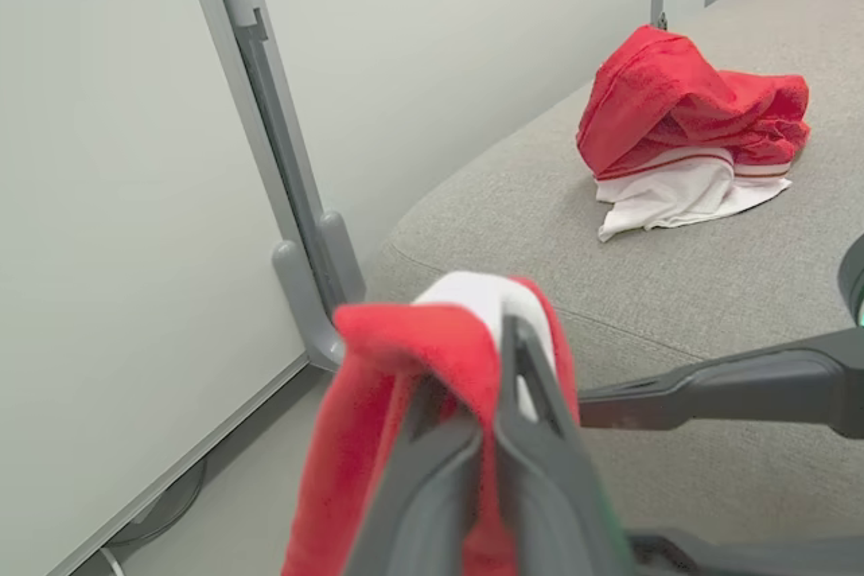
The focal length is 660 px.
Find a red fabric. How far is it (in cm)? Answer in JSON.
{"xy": [669, 101], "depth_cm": 43.8}
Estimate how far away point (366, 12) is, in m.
0.82
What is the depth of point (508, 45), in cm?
108.5
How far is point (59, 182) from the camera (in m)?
0.57
